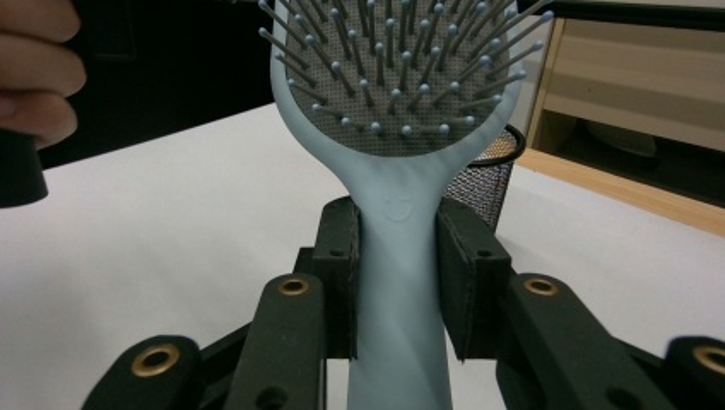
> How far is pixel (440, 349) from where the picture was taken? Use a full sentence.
Pixel (440, 349) has a depth from the camera of 8.8 cm.
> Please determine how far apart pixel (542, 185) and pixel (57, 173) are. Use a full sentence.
As the crow flies, pixel (542, 185) to pixel (57, 173) is 54.2 cm.
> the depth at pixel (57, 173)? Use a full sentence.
The z-distance from the camera to pixel (57, 173) is 42.0 cm.
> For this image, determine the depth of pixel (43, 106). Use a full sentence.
Seen from the camera, pixel (43, 106) lies at a depth of 14.4 cm.
